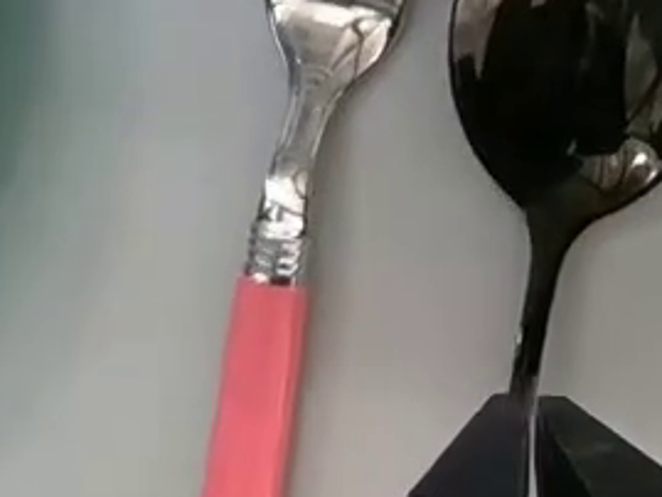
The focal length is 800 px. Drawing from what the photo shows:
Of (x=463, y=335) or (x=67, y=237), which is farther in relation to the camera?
(x=67, y=237)

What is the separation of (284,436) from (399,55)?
6.7 cm

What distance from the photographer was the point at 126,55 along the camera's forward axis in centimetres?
15.0

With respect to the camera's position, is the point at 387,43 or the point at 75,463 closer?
the point at 387,43

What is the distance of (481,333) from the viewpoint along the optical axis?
0.126 metres

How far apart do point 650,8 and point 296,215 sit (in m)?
0.063

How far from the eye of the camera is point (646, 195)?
110 mm

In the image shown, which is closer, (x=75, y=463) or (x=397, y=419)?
(x=397, y=419)

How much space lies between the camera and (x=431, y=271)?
12.8cm

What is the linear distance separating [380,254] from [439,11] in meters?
0.039

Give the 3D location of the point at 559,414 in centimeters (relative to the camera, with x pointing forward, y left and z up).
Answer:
(9.3, -2.8, -2.0)

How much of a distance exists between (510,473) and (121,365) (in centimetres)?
10.6

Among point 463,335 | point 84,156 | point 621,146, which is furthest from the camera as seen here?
point 84,156

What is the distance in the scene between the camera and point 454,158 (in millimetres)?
123

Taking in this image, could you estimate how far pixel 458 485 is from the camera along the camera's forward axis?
0.247 ft

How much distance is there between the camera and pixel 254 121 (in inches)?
5.49

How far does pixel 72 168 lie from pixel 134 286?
2.5 centimetres

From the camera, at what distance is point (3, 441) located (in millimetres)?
189

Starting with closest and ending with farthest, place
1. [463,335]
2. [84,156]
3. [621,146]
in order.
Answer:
[621,146] → [463,335] → [84,156]

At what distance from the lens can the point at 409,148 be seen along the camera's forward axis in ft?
0.414

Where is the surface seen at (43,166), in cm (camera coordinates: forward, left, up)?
(16.5, 5.3, 1.5)

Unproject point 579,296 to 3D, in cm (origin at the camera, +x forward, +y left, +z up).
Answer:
(11.7, -3.8, -0.7)

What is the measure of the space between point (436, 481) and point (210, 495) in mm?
79
